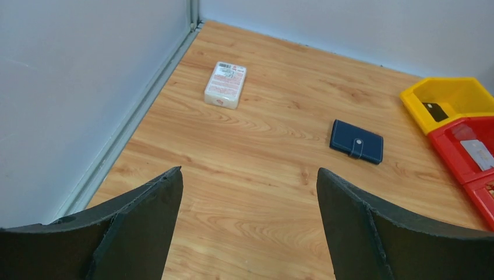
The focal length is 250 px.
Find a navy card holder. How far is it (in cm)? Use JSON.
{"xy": [354, 141], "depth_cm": 50.1}
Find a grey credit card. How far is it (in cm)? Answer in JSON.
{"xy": [474, 146], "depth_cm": 56.7}
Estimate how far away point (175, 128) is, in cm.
47.8
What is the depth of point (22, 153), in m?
0.30
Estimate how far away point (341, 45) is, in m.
0.72
